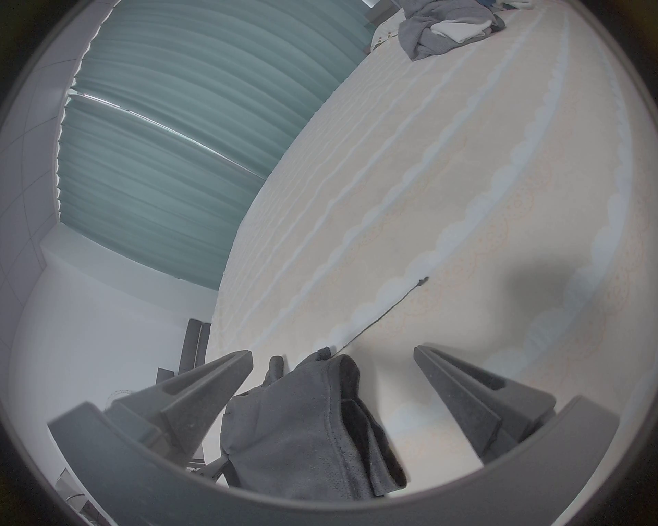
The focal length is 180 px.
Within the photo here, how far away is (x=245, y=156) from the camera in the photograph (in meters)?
1.23

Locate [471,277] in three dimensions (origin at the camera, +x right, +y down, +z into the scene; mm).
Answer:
(80, 8, 83)

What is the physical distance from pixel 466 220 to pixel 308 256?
0.18 metres

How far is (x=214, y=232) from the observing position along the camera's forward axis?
162.7 cm

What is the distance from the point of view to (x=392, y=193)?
6.11 inches

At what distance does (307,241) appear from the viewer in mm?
251

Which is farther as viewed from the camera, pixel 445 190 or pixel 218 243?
pixel 218 243

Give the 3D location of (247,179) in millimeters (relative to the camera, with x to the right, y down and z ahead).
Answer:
(-700, -722, 1366)

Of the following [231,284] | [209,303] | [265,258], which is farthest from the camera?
[209,303]

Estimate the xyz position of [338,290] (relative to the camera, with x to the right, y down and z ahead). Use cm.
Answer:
(0.9, 2.6, 16.5)

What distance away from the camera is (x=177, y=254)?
164.6 cm

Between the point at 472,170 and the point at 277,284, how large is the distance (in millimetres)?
281

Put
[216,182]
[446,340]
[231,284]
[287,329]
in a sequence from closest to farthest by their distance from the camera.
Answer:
[446,340]
[287,329]
[231,284]
[216,182]

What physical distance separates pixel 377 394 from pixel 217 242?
6.763ft

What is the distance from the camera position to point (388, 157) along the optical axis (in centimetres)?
17.8

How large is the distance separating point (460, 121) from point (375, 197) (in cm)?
11.6

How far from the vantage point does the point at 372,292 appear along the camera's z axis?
13.4 centimetres

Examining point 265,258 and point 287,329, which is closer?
point 287,329

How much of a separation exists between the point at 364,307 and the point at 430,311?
0.170 ft

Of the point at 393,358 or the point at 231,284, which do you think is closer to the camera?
the point at 393,358

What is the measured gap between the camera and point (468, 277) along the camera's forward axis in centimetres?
8.4

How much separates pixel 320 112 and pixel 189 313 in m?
2.31

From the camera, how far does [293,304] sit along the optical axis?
21.8 centimetres
